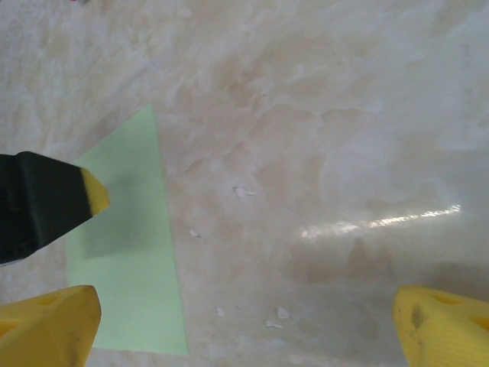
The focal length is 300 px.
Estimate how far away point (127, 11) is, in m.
0.28
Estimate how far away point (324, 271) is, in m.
0.15
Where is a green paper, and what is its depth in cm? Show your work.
Location: (119, 252)
Opposite edges: (102, 140), (133, 350)
Apparent size = sqrt((133 - 102)^2 + (350 - 140)^2) = 212 px
Physical size ≈ 19.6 cm
Distance = focal length * physical size / apparent size = 300 * 19.6 / 212 = 27.7 cm
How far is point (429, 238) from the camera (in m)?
0.12
